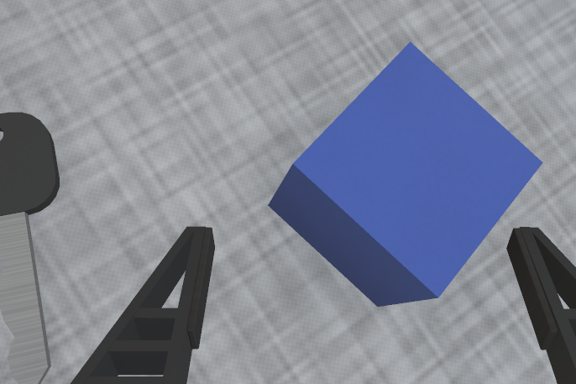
How far are the fingers' ends from the key?
A) 38mm
B) 69mm
B
Distance of the cube @ (405, 182) from the lens?
A) 48mm
B) 99mm
B
How far is pixel (162, 119) from my fingertips?
A) 52mm
B) 33mm
A
Distance the end effector must still advance to draw even with pixel (509, 231)?
20mm
What lateral offset separates the cube @ (405, 182) from the gripper's fingertips?
Right 7mm
how far is pixel (175, 0) in front of gripper along the direction its pointing
A) 113mm
B) 237mm
C) 54mm
C
Q: lateral offset of pixel (175, 0) from the end effector's fingertips.
A) left 41mm
B) right 41mm
A
